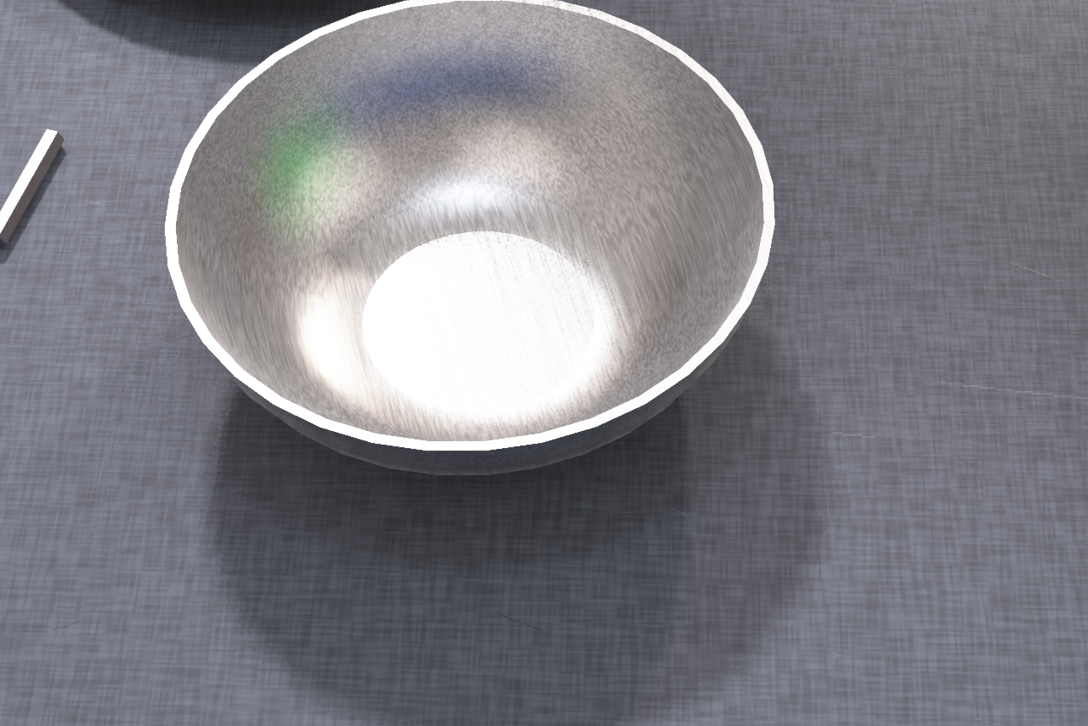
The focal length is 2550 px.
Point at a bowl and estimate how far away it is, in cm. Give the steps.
Position in the image: (470, 232)
Opposite edges: (166, 237), (772, 237)
Span in pixels = 772 - 166 = 606 px
True span ≈ 17.0 cm
Depth = focal length · true span / span in pixels = 2550 · 17.0 / 606 = 71.5 cm
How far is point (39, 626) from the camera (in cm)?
70.4
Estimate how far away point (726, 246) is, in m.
0.741
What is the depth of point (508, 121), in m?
0.788
